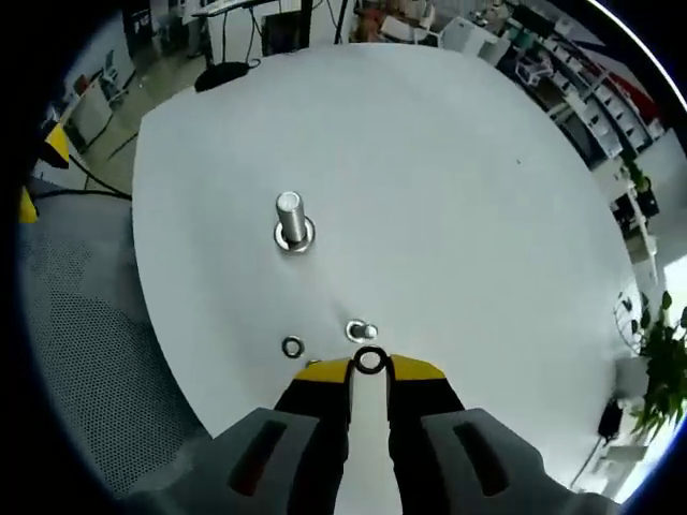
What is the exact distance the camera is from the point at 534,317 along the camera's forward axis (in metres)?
0.230

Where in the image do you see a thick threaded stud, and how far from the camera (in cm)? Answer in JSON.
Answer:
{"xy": [290, 220], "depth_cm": 15.5}

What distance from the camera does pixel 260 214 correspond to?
212 millimetres

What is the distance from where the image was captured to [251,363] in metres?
0.169

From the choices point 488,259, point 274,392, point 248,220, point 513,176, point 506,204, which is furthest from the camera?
point 513,176

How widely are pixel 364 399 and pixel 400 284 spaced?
114mm

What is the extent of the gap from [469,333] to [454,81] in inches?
22.21

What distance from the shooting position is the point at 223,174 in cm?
21.9

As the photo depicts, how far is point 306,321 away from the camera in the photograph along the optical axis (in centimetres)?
18.9

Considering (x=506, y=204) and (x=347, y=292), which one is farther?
(x=506, y=204)

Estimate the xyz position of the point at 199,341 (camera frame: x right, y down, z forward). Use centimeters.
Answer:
(-14.8, 7.9, 16.4)

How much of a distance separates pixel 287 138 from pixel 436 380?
287mm

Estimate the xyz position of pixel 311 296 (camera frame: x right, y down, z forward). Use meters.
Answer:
(-0.040, 0.035, 0.197)

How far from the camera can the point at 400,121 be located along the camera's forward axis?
291 millimetres

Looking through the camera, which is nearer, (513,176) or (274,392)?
(274,392)

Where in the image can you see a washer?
(369, 362)

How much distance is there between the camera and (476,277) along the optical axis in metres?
0.231

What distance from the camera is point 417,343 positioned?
0.198 m

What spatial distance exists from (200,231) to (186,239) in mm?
19
